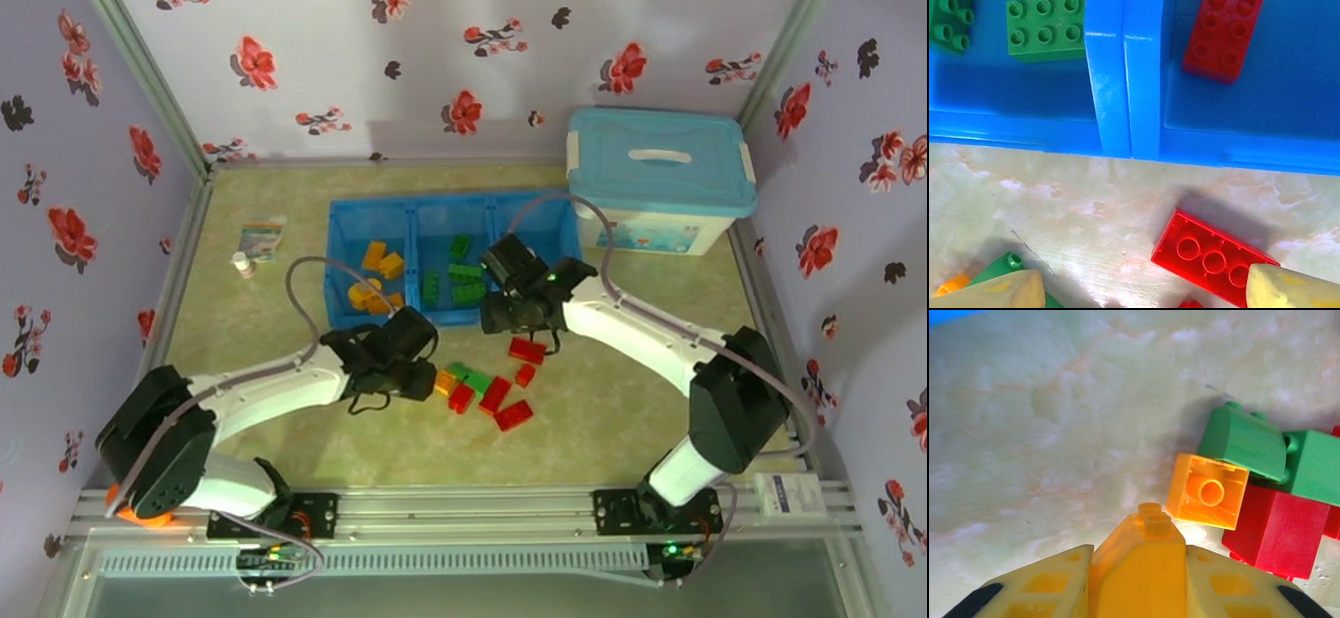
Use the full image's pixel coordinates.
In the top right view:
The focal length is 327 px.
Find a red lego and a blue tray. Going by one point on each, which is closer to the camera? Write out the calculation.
Red lego: pixel (1211, 257), depth ≈ 18.2 cm
Blue tray: pixel (1112, 80), depth ≈ 10.5 cm
Depths: 10.5 < 18.2
Closer to the camera: blue tray
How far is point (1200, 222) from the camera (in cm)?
18.1
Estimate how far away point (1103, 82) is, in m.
0.107
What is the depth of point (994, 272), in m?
0.189
